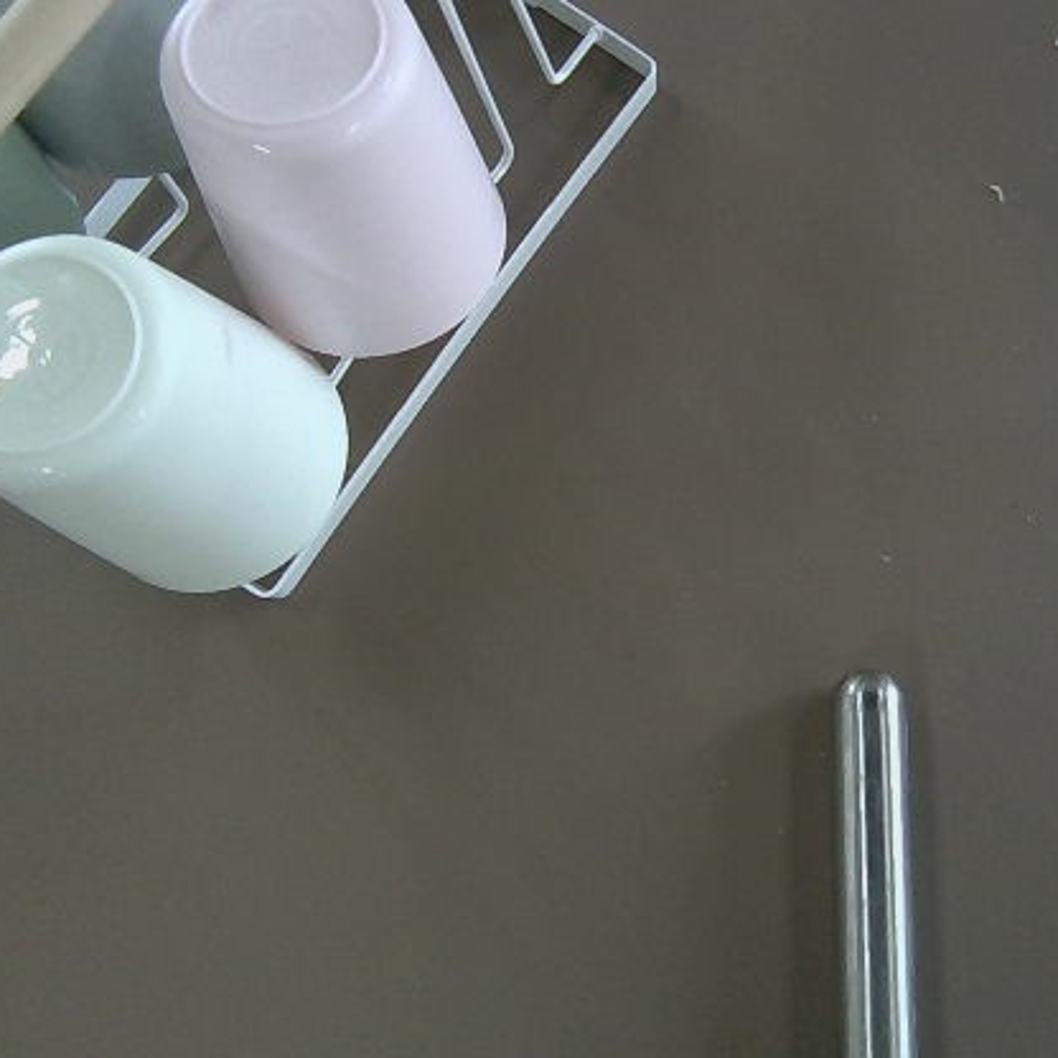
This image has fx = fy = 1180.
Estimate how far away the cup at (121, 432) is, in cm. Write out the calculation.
True size ~ 6.3 cm
Edges: (62, 533), (204, 292)
Size in pixels = sqrt((204 - 62)**2 + (533 - 292)**2) = 280 px
Distance from the camera = focal length * true size / size in pixels = 1180 * 6.3 / 280 = 26.6 cm
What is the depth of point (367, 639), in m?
0.400
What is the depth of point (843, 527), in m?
0.408
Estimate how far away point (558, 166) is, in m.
0.428
